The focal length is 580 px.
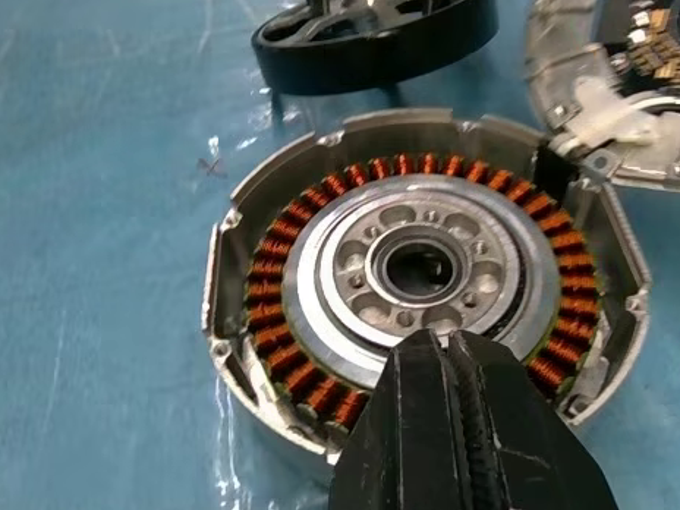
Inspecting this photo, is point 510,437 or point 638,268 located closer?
point 510,437

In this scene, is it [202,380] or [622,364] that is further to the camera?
[202,380]

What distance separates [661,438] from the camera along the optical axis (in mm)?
136

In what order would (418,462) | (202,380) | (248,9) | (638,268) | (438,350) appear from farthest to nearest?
(248,9), (202,380), (638,268), (438,350), (418,462)

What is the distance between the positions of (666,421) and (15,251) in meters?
0.196

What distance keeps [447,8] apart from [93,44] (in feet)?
0.529

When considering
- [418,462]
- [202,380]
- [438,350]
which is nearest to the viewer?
[418,462]

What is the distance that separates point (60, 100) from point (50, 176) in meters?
0.043

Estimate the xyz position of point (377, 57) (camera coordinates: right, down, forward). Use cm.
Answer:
(1.1, -5.8, 17.7)

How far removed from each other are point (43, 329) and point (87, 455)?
44mm

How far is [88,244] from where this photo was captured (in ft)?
0.625

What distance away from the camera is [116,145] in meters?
0.218

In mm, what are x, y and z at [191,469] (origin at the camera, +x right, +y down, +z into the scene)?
(-37, 53, 143)

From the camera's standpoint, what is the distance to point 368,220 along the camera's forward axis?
0.131 m

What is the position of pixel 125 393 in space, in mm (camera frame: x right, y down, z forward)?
(-57, 37, 157)

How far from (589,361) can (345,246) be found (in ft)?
0.186

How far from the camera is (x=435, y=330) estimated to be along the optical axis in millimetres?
117

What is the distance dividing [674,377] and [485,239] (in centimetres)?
7.0

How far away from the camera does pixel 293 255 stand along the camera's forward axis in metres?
0.129

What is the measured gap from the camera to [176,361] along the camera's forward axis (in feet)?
0.531

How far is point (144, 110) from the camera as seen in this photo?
0.230 meters

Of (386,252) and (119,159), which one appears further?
(119,159)

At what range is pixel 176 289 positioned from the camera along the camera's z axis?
0.177 metres
